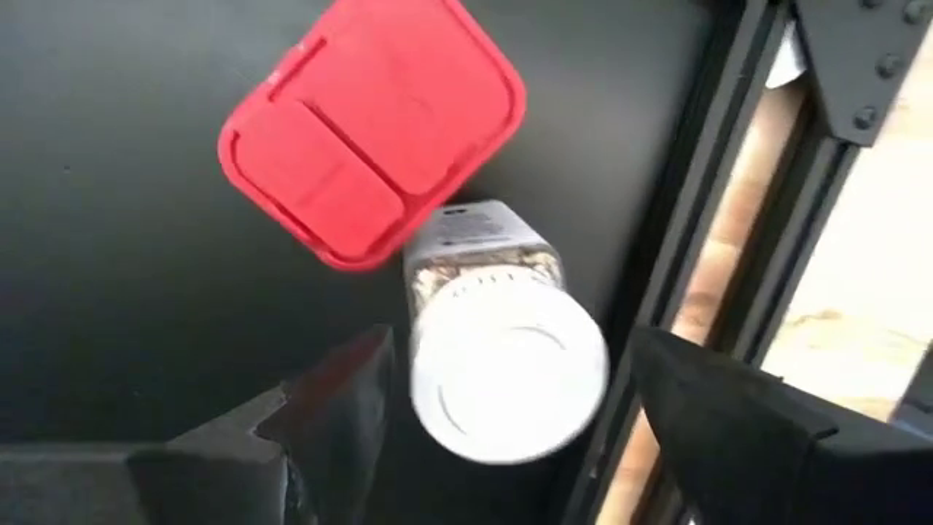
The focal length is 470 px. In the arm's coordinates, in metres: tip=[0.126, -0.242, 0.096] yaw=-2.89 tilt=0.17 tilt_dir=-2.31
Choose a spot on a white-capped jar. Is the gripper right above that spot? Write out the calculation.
White-capped jar: pixel (508, 362)
Where the gripper would land: (518, 346)
Gap right in the picture: about -0.005 m
Gap up in the picture: about 0.001 m
Picture right, in the arm's axes = (cos(yaw), sin(yaw)) = (cos(-2.89), sin(-2.89)) = (-0.969, -0.249)
Picture up, in the arm's axes = (-sin(yaw), cos(yaw)) = (0.249, -0.969)
Move = gap right * picture right + gap up * picture up = -0.005 * (-0.969, -0.249) + 0.001 * (0.249, -0.969) = (0.005, 0.000) m
Target = tip + move = (0.126, -0.242) + (0.005, 0.000) = (0.131, -0.242) m
Distance to move = sqrt(0.005^2 + 0.000^2) = 0.005 m
Lined up (within 0.02 m)? 0.005 < 0.02, so yes
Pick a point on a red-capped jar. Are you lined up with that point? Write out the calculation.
Red-capped jar: pixel (373, 127)
Where the gripper would land: (518, 346)
Gap right in the picture: about -0.032 m
Gap up in the picture: about 0.048 m
Picture right, in the arm's axes = (cos(yaw), sin(yaw)) = (cos(-2.89), sin(-2.89)) = (-0.969, -0.249)
Picture up, in the arm's axes = (-sin(yaw), cos(yaw)) = (0.249, -0.969)
Move = gap right * picture right + gap up * picture up = -0.032 * (-0.969, -0.249) + 0.048 * (0.249, -0.969) = (0.043, -0.039) m
Target = tip + move = (0.126, -0.242) + (0.043, -0.039) = (0.169, -0.281) m
Distance to move = sqrt(0.043^2 + (-0.039)^2) = 0.058 m
Lined up (within 0.02 m)? 0.058 >= 0.02, so no
